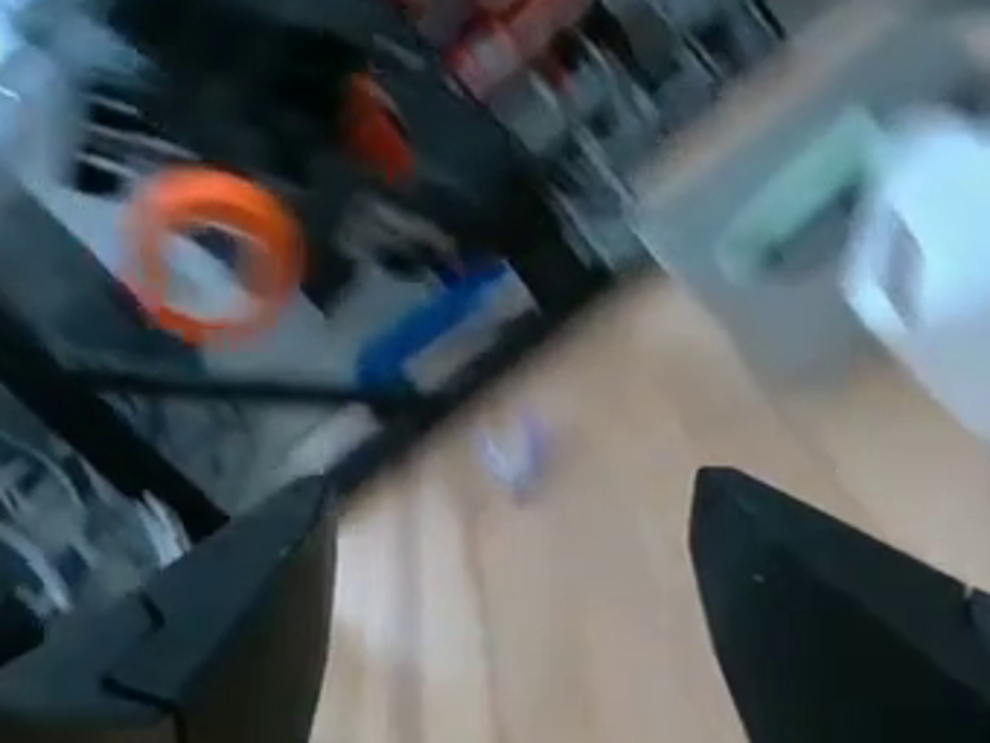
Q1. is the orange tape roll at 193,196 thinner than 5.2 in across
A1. yes

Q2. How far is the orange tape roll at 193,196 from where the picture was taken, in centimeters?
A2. 35.2 cm

